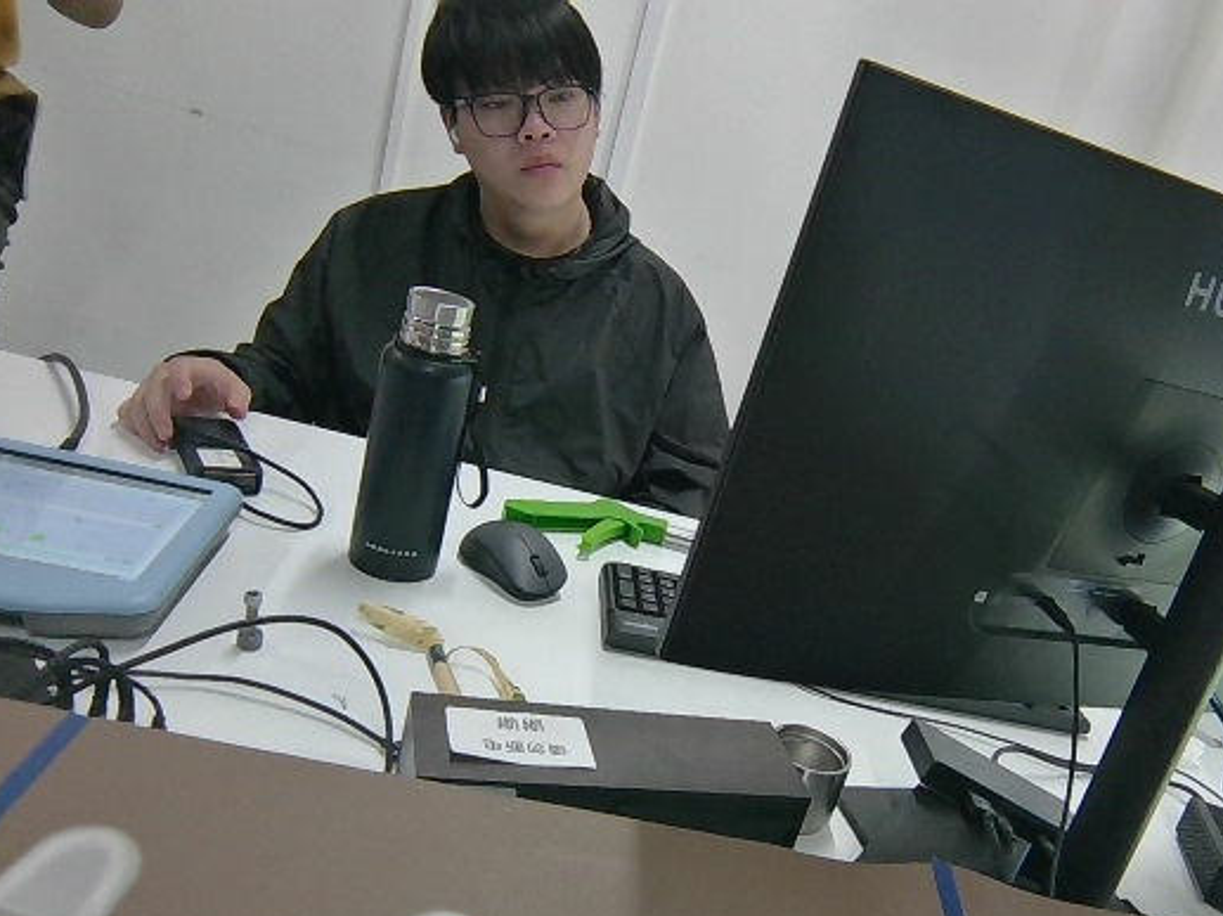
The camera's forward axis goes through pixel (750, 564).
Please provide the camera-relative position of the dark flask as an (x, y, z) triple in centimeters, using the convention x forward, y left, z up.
81.5, 24.3, 13.4
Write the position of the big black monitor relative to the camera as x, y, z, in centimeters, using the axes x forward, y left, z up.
55.3, -14.0, 11.9
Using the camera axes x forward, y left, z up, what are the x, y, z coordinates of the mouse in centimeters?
91.9, 20.4, 0.8
